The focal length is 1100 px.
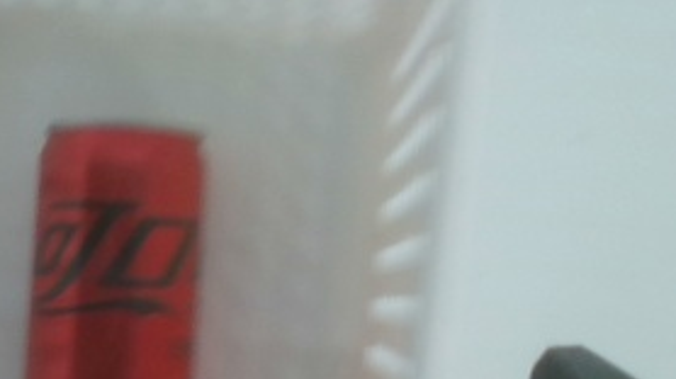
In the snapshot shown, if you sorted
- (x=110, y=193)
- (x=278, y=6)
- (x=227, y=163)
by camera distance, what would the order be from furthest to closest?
(x=227, y=163) → (x=278, y=6) → (x=110, y=193)

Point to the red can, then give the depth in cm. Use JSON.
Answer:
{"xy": [113, 360], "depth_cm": 31.1}

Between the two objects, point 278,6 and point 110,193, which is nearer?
point 110,193

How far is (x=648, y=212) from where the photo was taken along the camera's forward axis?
381 millimetres

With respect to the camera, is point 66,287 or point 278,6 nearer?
point 66,287

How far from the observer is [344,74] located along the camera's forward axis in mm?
376

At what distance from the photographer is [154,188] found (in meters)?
0.320

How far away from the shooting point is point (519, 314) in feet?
1.229

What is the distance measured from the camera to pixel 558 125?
0.383 meters

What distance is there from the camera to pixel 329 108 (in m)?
0.373

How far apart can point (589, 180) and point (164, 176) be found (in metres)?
0.145

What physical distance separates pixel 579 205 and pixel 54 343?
17.8cm

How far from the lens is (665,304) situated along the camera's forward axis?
377 mm

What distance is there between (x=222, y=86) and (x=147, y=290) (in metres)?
0.086

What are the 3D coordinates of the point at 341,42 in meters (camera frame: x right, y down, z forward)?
(0.001, -0.050, 0.375)

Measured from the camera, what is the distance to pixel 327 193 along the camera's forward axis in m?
0.369

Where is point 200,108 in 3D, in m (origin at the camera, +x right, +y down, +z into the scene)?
(-0.046, -0.028, 0.370)

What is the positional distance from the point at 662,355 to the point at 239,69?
165mm
